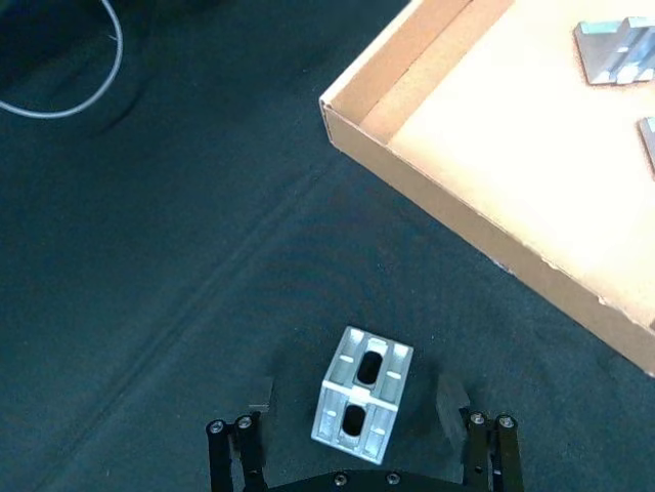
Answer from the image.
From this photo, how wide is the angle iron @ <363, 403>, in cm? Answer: I'd put it at 3.3 centimetres.
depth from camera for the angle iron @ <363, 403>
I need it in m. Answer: I'd estimate 0.167 metres.
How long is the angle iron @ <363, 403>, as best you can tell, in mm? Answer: Looks like 54 millimetres.
